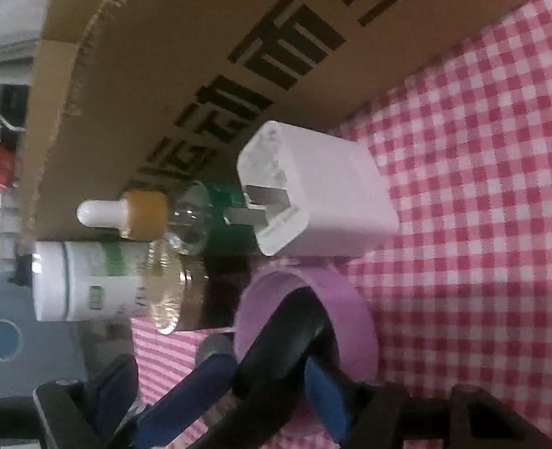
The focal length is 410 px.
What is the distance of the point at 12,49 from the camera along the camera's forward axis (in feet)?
3.30

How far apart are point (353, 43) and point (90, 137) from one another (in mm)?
106

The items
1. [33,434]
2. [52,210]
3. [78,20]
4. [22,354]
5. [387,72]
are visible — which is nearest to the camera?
[33,434]

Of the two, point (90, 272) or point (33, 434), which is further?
point (90, 272)

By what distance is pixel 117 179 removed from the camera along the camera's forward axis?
192 millimetres

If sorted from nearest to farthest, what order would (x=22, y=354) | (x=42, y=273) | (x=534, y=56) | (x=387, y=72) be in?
(x=534, y=56)
(x=387, y=72)
(x=42, y=273)
(x=22, y=354)

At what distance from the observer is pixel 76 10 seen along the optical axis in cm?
31.1

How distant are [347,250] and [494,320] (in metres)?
0.06

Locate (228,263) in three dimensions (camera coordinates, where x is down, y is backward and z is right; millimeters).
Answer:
(21, -223, -26)

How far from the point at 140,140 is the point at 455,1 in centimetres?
13.0

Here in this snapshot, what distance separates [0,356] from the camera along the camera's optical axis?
171.3 centimetres

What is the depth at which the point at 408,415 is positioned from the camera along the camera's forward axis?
0.260ft

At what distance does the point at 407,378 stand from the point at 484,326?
0.120 ft

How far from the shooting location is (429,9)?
0.11 m

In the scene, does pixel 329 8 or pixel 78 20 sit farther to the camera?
pixel 78 20

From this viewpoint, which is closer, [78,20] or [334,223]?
[334,223]

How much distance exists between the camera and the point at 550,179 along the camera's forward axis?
3.97 inches

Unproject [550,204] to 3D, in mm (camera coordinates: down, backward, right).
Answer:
(-8, -101, 79)

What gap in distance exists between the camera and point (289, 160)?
0.13 metres

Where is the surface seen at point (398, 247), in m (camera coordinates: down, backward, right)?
(0.008, -0.145, 0.044)

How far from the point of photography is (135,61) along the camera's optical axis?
11.8 centimetres

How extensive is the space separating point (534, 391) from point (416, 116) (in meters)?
0.10

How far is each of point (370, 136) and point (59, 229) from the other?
0.19 metres
